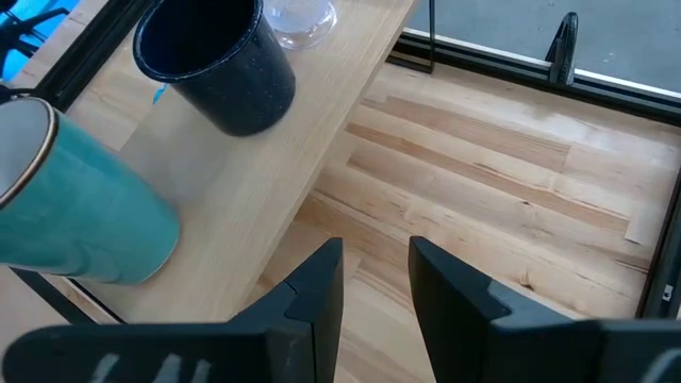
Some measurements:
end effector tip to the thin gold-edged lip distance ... 20.3 cm
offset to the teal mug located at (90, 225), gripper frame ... 16.9 cm left; 3.7 cm down; 9.4 cm forward
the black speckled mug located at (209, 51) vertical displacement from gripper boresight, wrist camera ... 6.6 cm up
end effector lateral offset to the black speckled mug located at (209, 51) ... 13.1 cm left
